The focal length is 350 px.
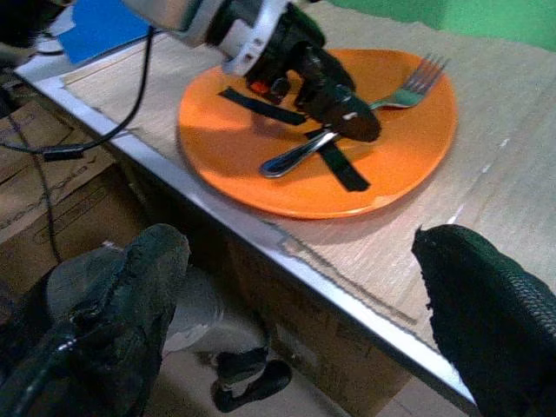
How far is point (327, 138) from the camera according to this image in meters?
0.263

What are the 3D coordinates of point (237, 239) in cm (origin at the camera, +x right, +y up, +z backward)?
(-2.8, -2.2, -23.7)

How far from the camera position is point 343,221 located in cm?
22.8

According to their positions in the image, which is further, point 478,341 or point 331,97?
point 331,97

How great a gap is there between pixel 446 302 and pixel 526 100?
0.298 m

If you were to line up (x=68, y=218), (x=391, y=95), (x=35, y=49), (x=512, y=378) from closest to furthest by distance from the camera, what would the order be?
(x=512, y=378)
(x=35, y=49)
(x=391, y=95)
(x=68, y=218)

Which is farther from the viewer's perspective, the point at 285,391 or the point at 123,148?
the point at 285,391

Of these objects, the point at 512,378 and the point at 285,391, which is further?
the point at 285,391

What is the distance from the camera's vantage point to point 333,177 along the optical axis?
248 mm

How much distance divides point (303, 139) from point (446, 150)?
0.105 meters

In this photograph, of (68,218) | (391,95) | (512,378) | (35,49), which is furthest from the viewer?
(68,218)

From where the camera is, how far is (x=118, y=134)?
0.324m

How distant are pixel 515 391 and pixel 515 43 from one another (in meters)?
0.412

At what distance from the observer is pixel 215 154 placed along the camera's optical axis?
278mm

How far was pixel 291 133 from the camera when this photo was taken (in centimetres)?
29.0

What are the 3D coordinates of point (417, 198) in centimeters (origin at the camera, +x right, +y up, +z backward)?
(9.3, 0.5, -23.6)

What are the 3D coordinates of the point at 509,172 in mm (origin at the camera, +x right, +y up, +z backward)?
(163, 24, -247)

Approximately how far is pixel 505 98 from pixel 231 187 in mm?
248

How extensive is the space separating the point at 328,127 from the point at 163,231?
190 millimetres

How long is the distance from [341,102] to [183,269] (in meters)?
0.178

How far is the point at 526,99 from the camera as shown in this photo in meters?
0.300

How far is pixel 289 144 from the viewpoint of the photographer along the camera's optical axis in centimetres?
28.0

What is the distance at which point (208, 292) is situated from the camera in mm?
420
